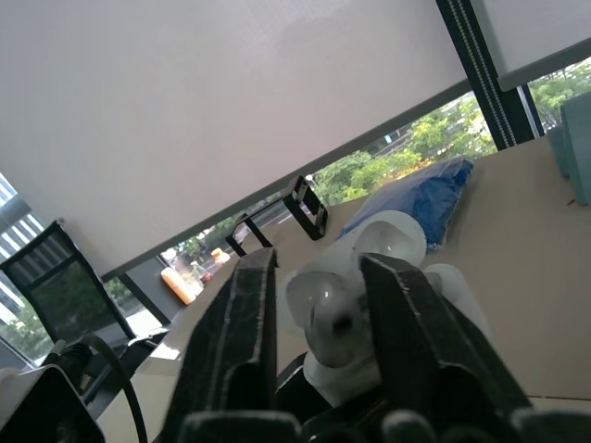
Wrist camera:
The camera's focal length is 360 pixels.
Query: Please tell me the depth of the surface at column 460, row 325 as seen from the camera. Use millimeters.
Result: 67 millimeters
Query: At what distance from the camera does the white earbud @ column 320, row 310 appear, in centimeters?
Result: 9.9 centimeters
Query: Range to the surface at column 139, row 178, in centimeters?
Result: 111.5 centimeters
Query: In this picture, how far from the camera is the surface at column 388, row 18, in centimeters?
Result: 67.7 centimeters
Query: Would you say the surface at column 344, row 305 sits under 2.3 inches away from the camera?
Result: No
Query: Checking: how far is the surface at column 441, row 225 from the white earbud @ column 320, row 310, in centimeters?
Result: 32.2 centimeters
